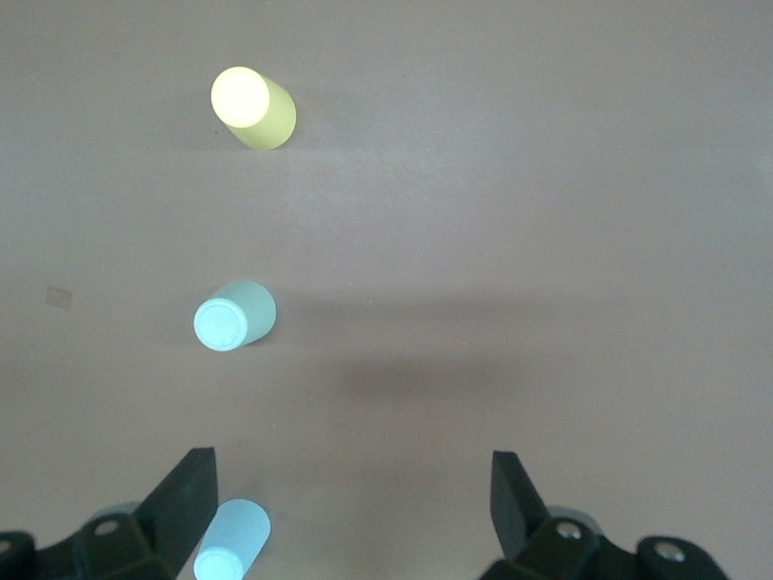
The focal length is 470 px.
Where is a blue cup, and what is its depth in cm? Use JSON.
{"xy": [237, 317], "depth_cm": 47.9}
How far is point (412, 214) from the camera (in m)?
0.543
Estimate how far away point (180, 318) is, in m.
0.564
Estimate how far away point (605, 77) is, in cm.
51.7
